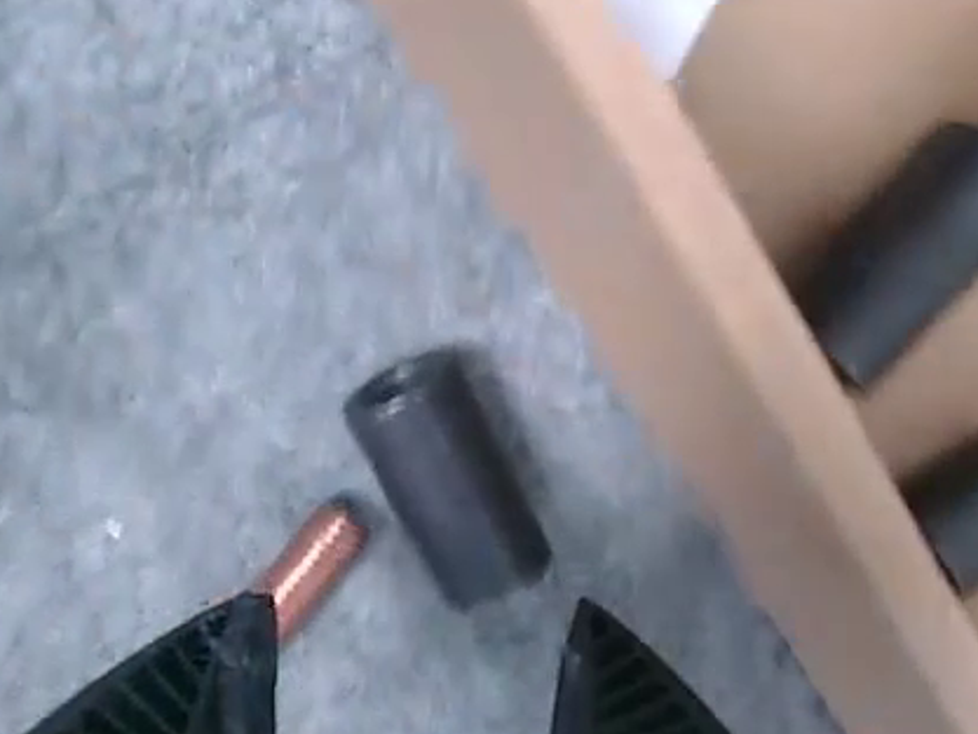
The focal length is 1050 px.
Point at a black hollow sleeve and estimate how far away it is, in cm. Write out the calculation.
Pixel: (416, 418)
Endpoints: (396, 367), (497, 594)
Span in pixels = √((497 - 396)² + (594 - 367)²) = 248 px
Real span ≈ 3.5 cm
Distance = focal length × real span / span in pixels = 1050 × 3.5 / 248 = 14.8 cm
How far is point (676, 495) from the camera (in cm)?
16.7
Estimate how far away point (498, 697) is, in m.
0.17
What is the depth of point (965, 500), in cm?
15.6
